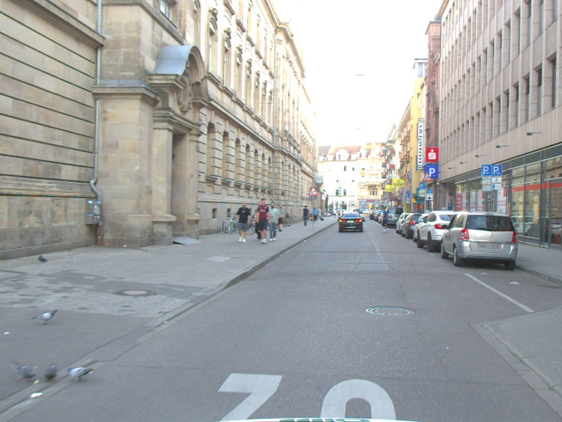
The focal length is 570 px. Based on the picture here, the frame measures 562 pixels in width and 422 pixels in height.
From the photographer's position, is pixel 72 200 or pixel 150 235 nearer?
pixel 72 200

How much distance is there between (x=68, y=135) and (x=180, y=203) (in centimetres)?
654

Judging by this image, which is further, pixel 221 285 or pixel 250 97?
pixel 250 97

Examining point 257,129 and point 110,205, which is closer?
point 110,205

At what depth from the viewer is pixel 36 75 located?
1535cm

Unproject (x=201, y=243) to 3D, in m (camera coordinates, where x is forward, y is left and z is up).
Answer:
(21.39, 2.98, -1.18)

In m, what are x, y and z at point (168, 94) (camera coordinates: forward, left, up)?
(19.65, 3.90, 3.84)

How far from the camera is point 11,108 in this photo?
14.2m

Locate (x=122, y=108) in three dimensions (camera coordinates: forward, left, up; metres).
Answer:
(18.48, 5.12, 3.17)

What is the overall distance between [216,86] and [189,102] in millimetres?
8750

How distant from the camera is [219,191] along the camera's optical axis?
104 feet

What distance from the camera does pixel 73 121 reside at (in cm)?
1724

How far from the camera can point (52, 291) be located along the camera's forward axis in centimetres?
1015

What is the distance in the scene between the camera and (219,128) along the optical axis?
31435mm

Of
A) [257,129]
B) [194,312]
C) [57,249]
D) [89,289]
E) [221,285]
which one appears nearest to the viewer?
[194,312]

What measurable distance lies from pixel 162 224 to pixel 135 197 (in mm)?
1566

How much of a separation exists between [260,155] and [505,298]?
35588 millimetres

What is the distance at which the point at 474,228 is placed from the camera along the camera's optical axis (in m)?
16.2

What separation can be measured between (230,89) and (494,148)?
15.7 meters

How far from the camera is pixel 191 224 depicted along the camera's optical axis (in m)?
23.0

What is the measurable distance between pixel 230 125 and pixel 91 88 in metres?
16.0

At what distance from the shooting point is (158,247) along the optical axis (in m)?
18.8

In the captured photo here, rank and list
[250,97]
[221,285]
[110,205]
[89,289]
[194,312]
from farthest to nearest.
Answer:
[250,97] → [110,205] → [221,285] → [89,289] → [194,312]
